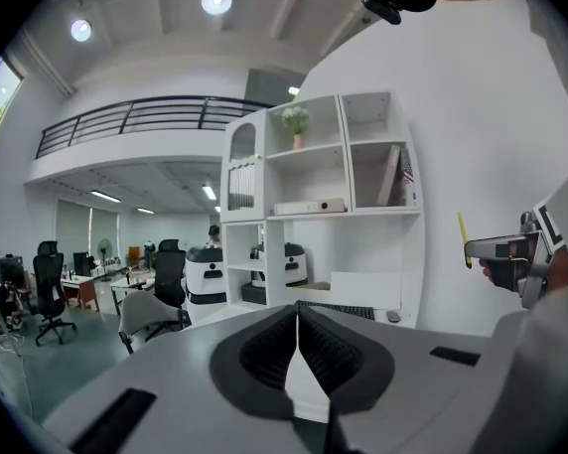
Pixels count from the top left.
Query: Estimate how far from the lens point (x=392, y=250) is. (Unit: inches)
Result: ~30.5in.
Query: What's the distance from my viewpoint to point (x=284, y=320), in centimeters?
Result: ~8.7cm.
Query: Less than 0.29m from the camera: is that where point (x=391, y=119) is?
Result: No.
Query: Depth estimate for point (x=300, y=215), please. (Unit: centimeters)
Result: ~66.1cm.
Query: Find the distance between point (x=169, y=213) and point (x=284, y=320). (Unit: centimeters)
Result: ~594.6cm.
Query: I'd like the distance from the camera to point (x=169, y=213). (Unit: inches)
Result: ~177.7in.
